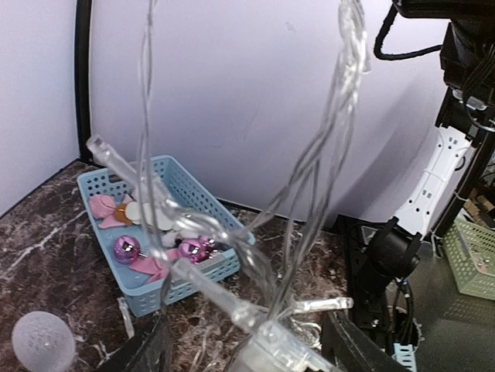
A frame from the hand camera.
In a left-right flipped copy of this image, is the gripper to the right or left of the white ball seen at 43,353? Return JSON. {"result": "left"}
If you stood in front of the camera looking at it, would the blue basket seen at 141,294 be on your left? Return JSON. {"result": "no"}
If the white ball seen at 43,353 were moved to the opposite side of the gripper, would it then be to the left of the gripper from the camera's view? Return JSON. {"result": "no"}
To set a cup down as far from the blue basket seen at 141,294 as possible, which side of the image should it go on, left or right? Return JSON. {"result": "right"}
